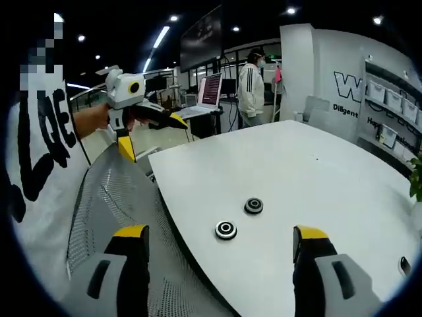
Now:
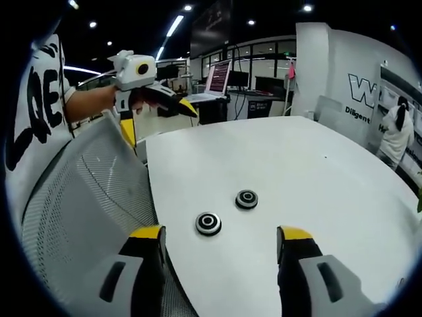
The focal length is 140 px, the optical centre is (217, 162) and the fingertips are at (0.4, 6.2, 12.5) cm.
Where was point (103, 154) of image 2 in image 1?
[116, 175]
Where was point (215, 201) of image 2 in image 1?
[227, 209]
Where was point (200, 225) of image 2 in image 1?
[219, 232]
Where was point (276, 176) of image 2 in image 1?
[276, 183]
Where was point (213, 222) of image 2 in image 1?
[230, 228]
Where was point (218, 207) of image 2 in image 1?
[231, 215]
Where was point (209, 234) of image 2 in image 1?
[228, 239]
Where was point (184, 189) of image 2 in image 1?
[198, 201]
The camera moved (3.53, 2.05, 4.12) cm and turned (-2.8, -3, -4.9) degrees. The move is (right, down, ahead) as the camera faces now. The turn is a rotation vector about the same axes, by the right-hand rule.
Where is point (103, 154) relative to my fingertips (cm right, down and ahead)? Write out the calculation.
Match in image 1: (116, 175)
Lens distortion: too large to triangulate
Depth by eye ≈ 21.1 cm
Right of the camera ≈ -23.1 cm
Down from the camera ≈ -1.6 cm
Offset = (right, down, depth) − fingertips = (-23.1, -1.6, 21.1) − (0.4, 6.2, 12.5) = (-23.5, -7.8, 8.6) cm
Would closing now pinch that exact spot? no
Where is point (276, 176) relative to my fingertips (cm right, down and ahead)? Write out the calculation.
Match in image 1: (276, 183)
Lens distortion: small
With the camera's turn undone = (276, 183) rotated by (2.8, 3, 4.9) degrees = (283, 182)
Disparity in x = 283 − 276 = 7 px, too small to triangulate
Depth by eye ≈ 34.4 cm
Right of the camera ≈ 15.4 cm
Down from the camera ≈ 3.8 cm
Offset = (right, down, depth) − fingertips = (15.4, 3.8, 34.4) − (0.4, 6.2, 12.5) = (15.0, -2.4, 21.9) cm
Would closing now pinch that exact spot? no
